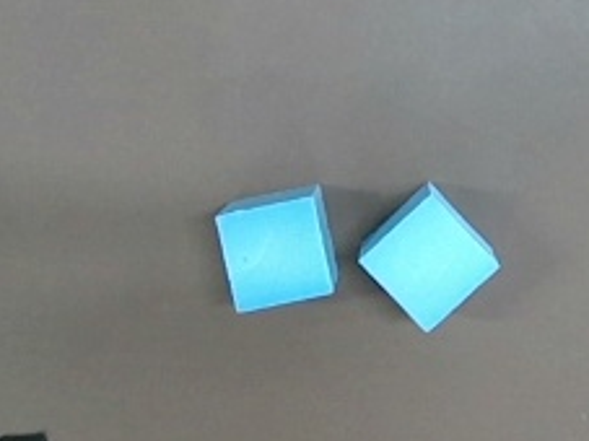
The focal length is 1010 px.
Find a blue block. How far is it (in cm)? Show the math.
Location: (429, 258)
Endpoints: (391, 219), (465, 296)
Apparent span = √((465 − 391)² + (296 − 219)²) = 107 px
Actual span ≈ 6.4 cm
Distance = focal length × actual span / apparent span = 1010 × 6.4 / 107 = 60.4 cm
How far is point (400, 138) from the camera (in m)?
0.650
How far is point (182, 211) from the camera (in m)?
0.652
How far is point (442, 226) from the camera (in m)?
0.604
